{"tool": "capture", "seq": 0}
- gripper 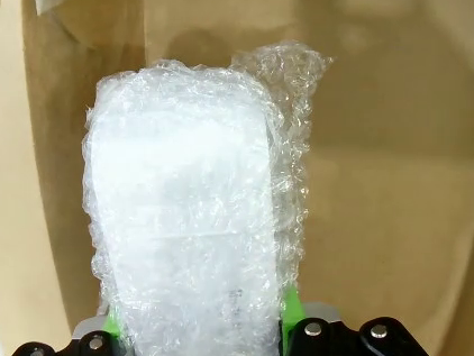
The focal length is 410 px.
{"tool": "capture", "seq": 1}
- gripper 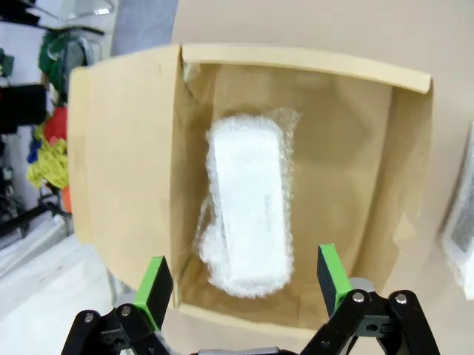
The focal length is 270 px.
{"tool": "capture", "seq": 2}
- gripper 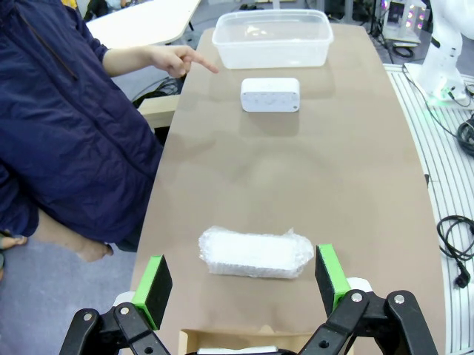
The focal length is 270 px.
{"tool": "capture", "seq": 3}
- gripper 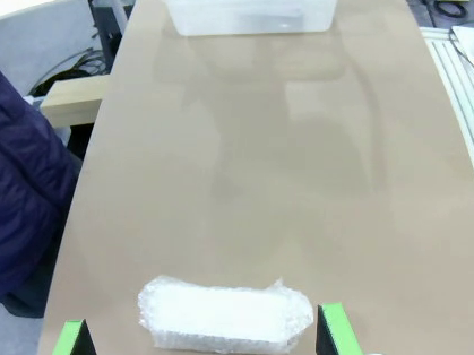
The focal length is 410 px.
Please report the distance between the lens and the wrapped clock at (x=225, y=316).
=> ~15.1 inches
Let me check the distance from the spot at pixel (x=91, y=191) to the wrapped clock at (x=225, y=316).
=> ~11.8 inches
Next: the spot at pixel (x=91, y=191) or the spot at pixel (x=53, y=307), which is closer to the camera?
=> the spot at pixel (x=53, y=307)
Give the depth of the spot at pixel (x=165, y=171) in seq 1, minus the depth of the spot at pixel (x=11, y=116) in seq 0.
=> 2.7 inches
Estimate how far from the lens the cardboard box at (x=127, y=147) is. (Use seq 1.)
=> ~8.9 inches
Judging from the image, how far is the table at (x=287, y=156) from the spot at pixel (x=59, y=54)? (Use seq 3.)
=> ~84.1 inches
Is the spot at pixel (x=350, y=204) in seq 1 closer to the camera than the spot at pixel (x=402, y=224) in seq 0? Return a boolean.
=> false
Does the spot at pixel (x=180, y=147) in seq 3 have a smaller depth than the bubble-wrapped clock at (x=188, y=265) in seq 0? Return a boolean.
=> false
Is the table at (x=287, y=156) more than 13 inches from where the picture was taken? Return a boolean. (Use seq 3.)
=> true
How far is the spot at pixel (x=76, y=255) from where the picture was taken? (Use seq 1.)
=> ~50.4 inches
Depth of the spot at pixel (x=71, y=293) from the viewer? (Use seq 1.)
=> ~45.1 inches
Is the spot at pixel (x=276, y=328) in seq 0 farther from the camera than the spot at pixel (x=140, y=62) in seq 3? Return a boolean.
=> false
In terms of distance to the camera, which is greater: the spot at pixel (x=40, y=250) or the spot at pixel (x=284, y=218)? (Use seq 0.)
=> the spot at pixel (x=40, y=250)
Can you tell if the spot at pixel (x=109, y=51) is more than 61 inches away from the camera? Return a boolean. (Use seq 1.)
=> false
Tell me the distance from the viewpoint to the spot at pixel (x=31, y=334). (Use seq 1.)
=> ~33.1 inches
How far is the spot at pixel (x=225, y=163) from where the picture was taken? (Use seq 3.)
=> ~23.0 inches
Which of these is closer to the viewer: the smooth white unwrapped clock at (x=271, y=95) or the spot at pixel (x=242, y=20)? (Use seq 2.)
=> the smooth white unwrapped clock at (x=271, y=95)
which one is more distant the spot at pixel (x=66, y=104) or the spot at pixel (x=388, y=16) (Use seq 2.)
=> the spot at pixel (x=388, y=16)
